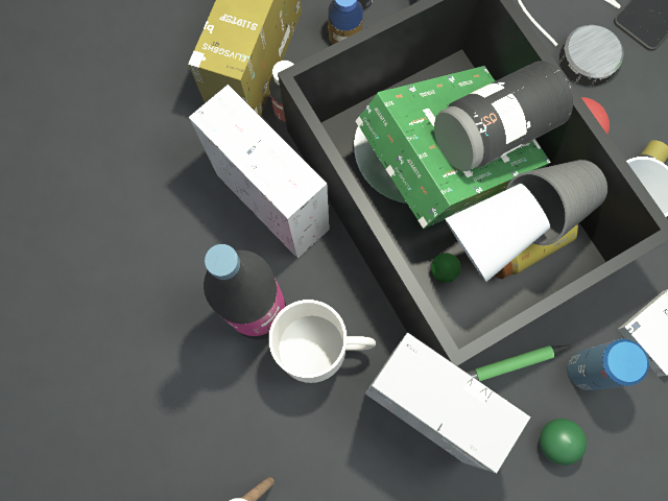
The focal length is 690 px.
In camera coordinates, the box located at (448, 405) has a depth of 27.7 inches.
The camera sees the ball located at (446, 267) at a depth of 35.4 inches.
Between the box located at (448, 405) and the spot at (310, 484), the distance is 10.4 inches.
Out of the spot at (233, 280) and the cup located at (574, 191), closest to the camera is the spot at (233, 280).
The segment joining the cup located at (574, 191) and the ball located at (446, 267) has a length of 7.8 inches.
The distance between the lens and the spot at (310, 484) is 34.4 inches.
In camera coordinates, the spot at (240, 80) has a depth of 33.4 inches.
